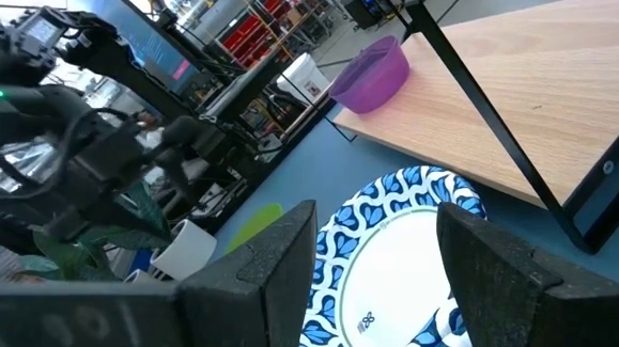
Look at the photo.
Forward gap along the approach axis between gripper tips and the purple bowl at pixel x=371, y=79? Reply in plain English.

Looking down the gripper's axis, the fingertips are behind the purple bowl at pixel x=371, y=79 by 35.8 cm.

